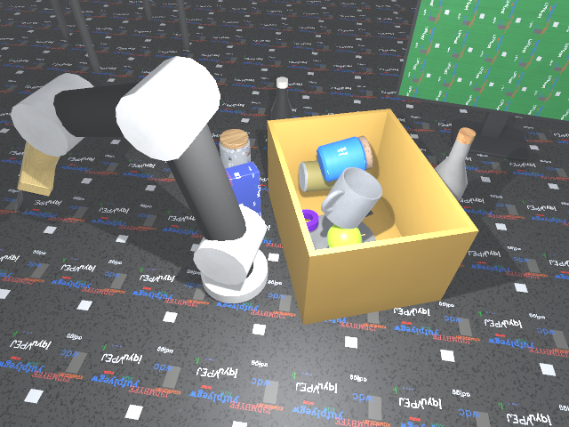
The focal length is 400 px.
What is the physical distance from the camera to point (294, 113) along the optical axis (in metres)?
1.343

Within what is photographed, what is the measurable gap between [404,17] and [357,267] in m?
1.738

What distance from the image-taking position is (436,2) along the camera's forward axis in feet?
3.370

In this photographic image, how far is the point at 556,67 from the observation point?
1054 mm

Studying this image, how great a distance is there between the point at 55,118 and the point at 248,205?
1.335ft

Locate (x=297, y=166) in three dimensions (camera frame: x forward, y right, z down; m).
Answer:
(1.013, 0.033, -0.119)

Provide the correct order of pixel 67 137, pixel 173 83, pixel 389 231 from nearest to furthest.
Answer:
pixel 173 83, pixel 67 137, pixel 389 231

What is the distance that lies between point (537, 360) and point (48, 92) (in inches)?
40.29

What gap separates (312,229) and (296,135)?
226 millimetres

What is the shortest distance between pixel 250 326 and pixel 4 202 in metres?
0.736

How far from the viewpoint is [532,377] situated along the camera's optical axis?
73.1cm

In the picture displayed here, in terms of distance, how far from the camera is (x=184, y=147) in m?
0.567

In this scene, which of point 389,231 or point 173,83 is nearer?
point 173,83

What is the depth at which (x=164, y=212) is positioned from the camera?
100.9cm

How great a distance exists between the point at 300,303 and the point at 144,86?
0.482 meters

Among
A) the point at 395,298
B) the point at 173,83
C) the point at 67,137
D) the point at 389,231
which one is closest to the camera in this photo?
the point at 173,83

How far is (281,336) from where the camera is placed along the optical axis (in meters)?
0.778

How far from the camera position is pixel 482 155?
3.933 feet

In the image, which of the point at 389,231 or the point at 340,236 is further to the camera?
the point at 389,231

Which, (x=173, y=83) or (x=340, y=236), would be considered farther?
(x=340, y=236)

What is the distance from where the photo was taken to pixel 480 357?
756 mm

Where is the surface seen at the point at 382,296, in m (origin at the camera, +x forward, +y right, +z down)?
(0.781, 0.193, 0.163)

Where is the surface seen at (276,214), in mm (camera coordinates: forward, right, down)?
(977, -21, 3)
